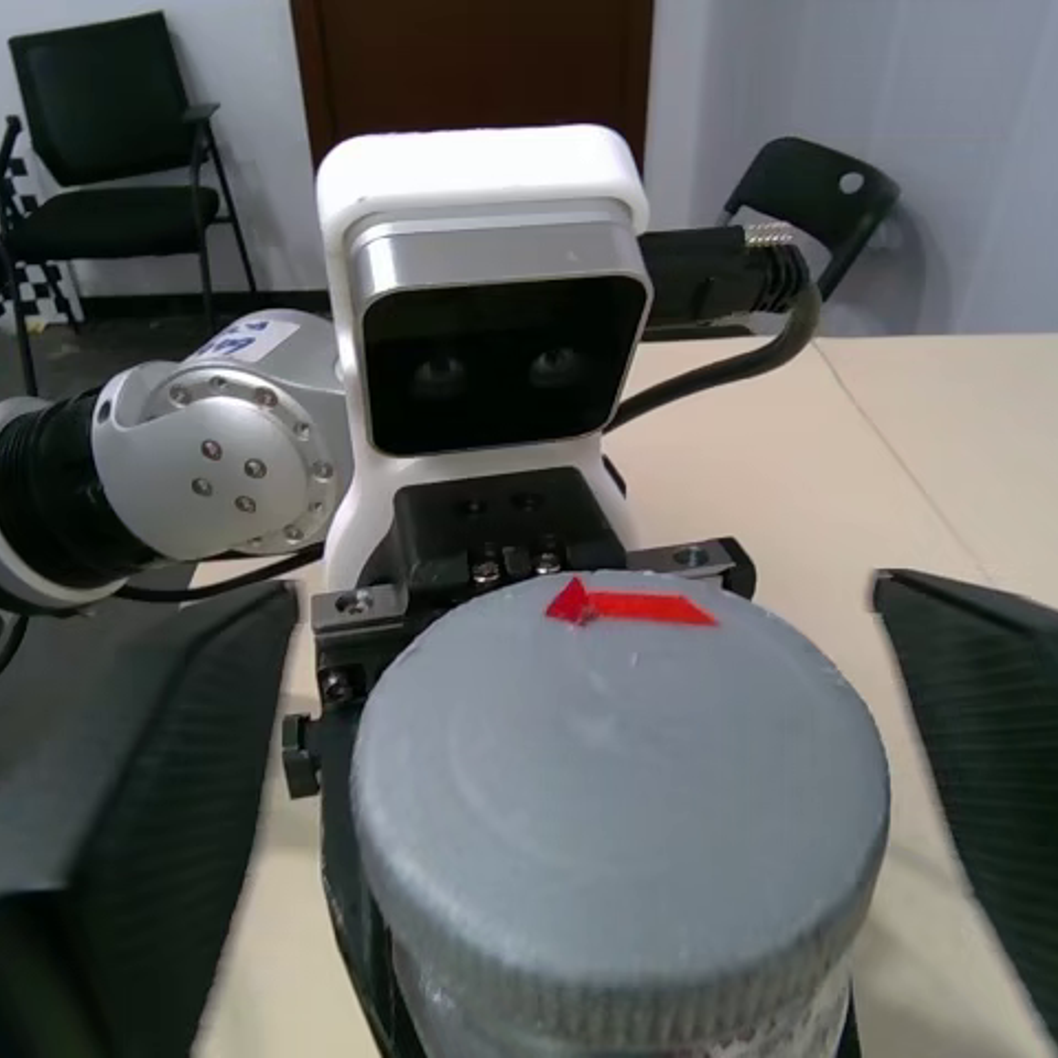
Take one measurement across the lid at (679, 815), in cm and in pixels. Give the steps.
True size ~ 4.3 cm
Endpoints: (353, 815), (889, 815)
Size in the image = 889 - 353 = 536 px
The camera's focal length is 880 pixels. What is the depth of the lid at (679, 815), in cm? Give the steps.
Distance from the camera = focal length * true size / size in the image = 880 * 4.3 / 536 = 7.1 cm
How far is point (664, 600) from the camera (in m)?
0.09
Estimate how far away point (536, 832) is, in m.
0.07
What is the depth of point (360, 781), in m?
0.07
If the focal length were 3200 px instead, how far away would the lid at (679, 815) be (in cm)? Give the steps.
Distance from the camera = focal length * true size / size in the image = 3200 * 4.3 / 536 = 25.7 cm
